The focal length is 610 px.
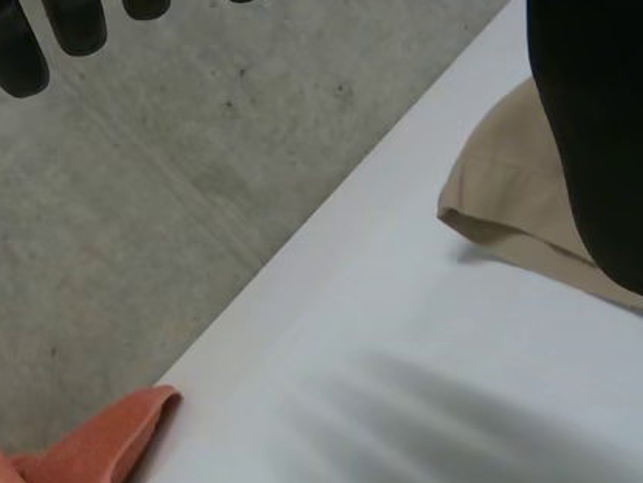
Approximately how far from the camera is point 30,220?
0.570 meters

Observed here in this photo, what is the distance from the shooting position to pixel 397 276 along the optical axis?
0.426m

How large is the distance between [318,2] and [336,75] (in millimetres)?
85

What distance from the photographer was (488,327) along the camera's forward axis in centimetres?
31.7

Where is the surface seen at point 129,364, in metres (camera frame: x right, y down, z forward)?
(-0.198, 0.127, 0.615)

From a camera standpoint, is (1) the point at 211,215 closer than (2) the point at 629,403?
No

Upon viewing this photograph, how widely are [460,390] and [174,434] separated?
0.282 m

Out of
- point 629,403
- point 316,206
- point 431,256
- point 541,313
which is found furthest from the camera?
point 316,206

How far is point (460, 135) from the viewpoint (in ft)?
1.789

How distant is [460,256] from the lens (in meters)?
0.387

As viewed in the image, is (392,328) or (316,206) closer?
(392,328)

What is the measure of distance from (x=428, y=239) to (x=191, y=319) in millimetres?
307

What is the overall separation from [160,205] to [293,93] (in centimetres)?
19.6

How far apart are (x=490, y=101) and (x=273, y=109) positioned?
0.234 m

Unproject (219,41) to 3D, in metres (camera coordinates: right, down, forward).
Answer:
(-0.110, -0.217, 0.643)

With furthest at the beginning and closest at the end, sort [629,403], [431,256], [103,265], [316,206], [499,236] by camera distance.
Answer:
[316,206]
[103,265]
[431,256]
[499,236]
[629,403]

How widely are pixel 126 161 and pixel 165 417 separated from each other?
0.257 metres

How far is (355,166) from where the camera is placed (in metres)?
0.716

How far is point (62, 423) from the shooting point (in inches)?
23.24

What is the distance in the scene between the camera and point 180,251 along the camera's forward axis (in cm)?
63.4

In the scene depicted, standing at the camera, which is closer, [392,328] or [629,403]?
[629,403]

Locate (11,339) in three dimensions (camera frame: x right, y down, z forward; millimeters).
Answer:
(-301, 96, 567)

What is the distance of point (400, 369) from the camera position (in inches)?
13.43
